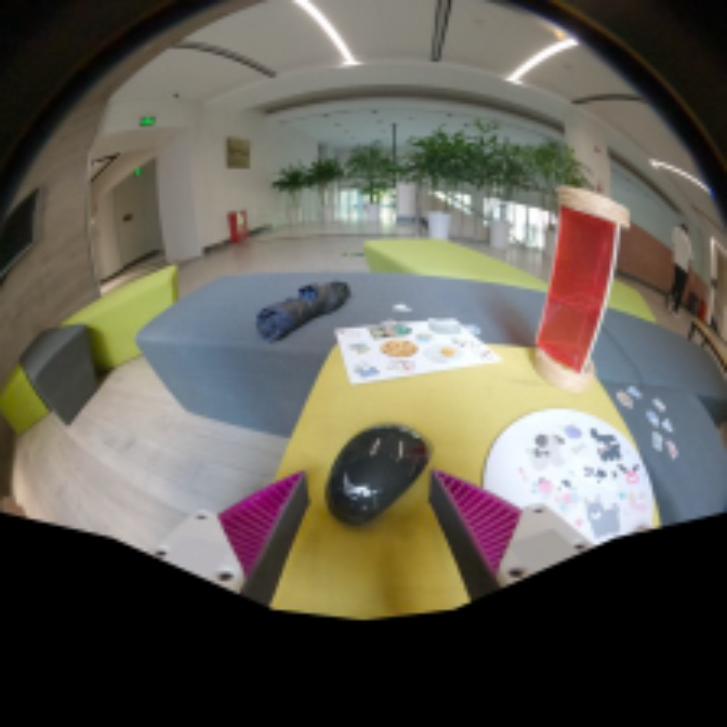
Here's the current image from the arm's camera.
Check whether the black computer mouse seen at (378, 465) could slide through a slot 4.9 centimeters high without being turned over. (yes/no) Yes.
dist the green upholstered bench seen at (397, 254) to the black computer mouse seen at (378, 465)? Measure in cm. About 102.2 centimeters.
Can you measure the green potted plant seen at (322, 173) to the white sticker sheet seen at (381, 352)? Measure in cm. About 610.1 centimeters.
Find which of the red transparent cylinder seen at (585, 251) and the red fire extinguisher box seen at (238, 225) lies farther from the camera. The red fire extinguisher box.
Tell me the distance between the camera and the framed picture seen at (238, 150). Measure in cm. About 375.7 centimeters.
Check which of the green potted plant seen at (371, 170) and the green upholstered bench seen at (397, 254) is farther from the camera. The green potted plant.
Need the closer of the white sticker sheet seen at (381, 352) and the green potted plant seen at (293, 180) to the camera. The white sticker sheet.
